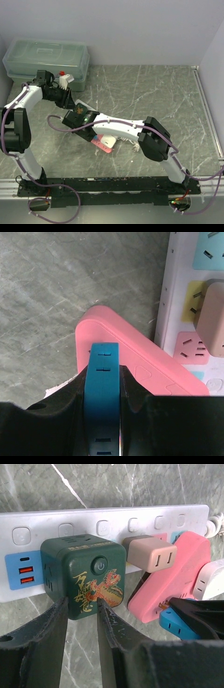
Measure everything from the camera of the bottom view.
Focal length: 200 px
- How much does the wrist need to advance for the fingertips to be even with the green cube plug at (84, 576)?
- Only counting the approach direction, the green cube plug at (84, 576) is forward of the fingertip plane by 0.5 inches.
